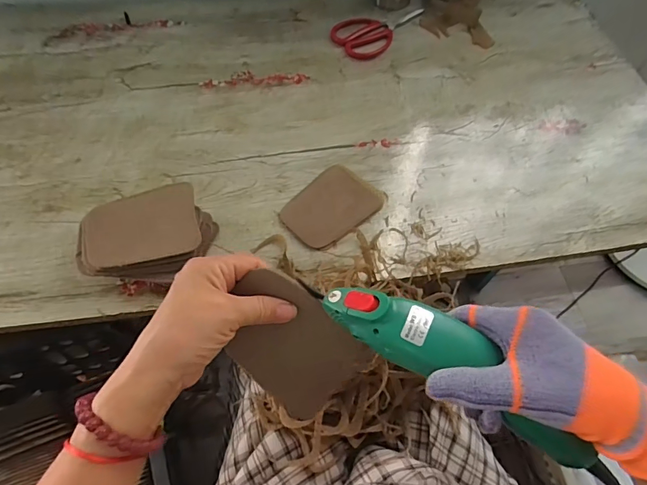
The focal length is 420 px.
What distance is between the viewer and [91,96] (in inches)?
25.47

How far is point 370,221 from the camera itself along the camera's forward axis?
0.550 metres

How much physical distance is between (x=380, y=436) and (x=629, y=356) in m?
0.674

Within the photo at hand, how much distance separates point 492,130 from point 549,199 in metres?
0.142

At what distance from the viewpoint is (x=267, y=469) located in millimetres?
399

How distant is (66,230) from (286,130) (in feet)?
1.061

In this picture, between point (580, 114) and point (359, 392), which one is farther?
point (580, 114)

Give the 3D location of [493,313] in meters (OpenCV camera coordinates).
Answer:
(0.116, 0.048, 0.287)

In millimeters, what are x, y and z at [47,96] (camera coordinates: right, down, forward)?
(-419, -221, 641)

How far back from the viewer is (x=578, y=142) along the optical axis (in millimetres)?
650

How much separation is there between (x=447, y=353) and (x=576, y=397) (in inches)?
2.92

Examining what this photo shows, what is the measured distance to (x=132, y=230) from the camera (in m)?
0.449

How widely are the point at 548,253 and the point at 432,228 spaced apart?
0.151 metres

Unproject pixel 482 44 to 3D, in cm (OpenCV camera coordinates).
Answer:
(29.1, -36.2, 77.3)

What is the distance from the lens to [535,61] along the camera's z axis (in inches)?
29.74

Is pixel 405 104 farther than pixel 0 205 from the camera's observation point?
Yes

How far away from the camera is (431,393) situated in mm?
261

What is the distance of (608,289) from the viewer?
3.654 feet

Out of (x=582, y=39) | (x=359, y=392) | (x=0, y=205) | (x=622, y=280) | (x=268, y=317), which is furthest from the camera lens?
(x=622, y=280)

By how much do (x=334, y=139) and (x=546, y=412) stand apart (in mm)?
473

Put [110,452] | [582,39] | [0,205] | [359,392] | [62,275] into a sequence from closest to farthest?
[110,452] < [359,392] < [62,275] < [0,205] < [582,39]

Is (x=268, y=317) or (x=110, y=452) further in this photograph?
(x=268, y=317)

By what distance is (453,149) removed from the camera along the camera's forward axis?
24.84 inches
